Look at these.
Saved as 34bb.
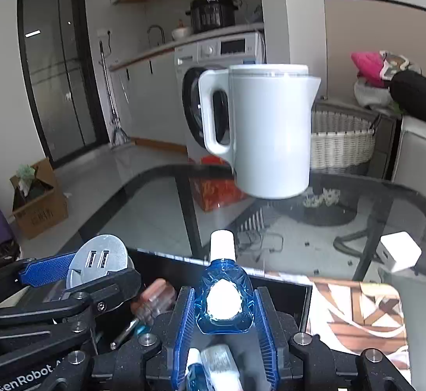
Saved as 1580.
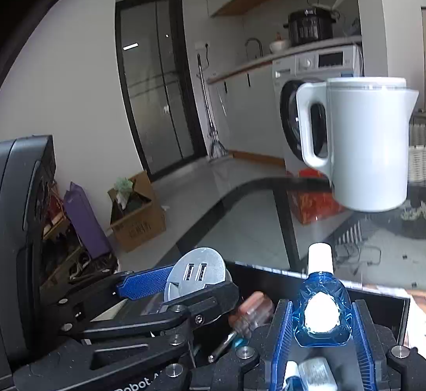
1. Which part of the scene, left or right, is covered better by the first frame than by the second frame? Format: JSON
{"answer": "right"}
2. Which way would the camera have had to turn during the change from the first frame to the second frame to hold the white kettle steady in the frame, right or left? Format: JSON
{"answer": "right"}
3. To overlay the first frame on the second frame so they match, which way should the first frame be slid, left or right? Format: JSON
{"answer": "right"}
